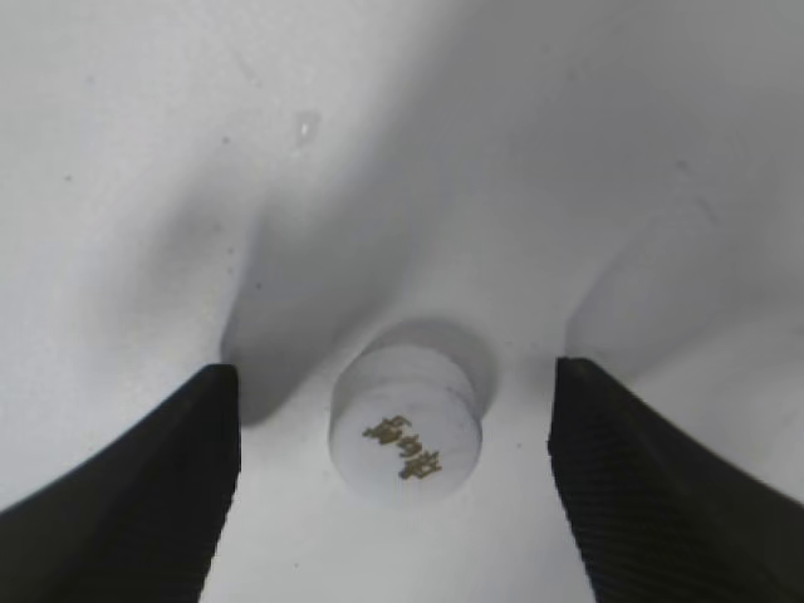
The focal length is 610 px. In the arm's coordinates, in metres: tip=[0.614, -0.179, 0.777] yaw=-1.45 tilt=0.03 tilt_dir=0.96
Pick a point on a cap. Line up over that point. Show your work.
Cap: pixel (407, 426)
Spot straight below the gripper: (398, 408)
Gap right in the image ≈ 0.001 m
Gap up in the image ≈ 0.006 m (measured parallel to the ground, though from here the point appears below the landing spot)
Image right, in the arm's axes = (cos(yaw), sin(yaw)) = (cos(-1.45), sin(-1.45)) = (0.121, -0.993)
Image up, in the arm's axes = (-sin(yaw), cos(yaw)) = (0.993, 0.121)
Move = gap right · image right + gap up · image up = 0.001 · (0.121, -0.993) + 0.006 · (0.993, 0.121) = (0.006, 0.000) m
Goal = tip + move = (0.614, -0.179) + (0.006, 0.000) = (0.620, -0.179) m
Length of the move = √(0.006² + 0.000²) = 0.006 m
Lined up before moving (within 0.02 m)? 0.006 < 0.02, so yes
